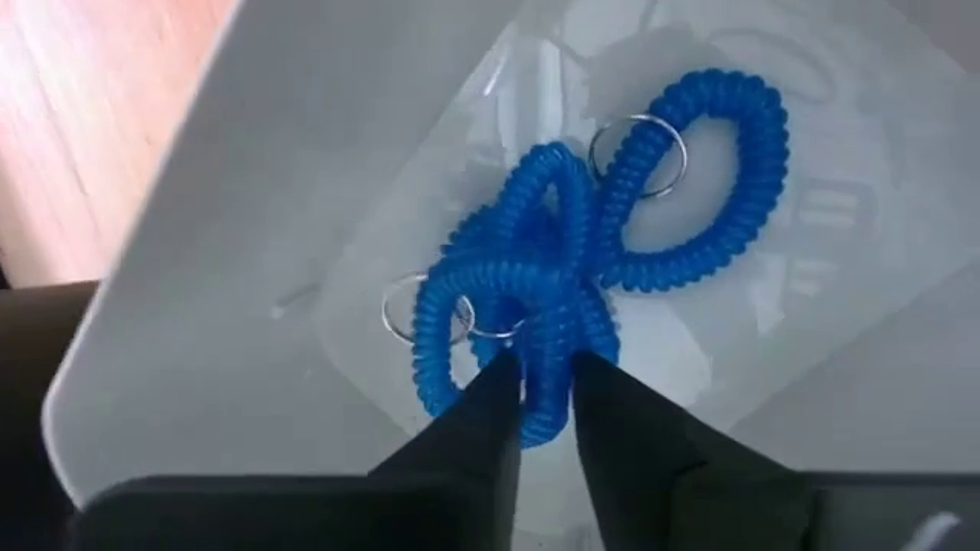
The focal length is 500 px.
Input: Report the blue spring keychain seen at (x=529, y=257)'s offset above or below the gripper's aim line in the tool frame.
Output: 2.2 cm up.
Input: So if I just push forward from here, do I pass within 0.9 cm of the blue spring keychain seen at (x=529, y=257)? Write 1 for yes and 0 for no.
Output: 0
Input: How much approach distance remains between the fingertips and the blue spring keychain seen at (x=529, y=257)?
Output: 1.0 cm forward.
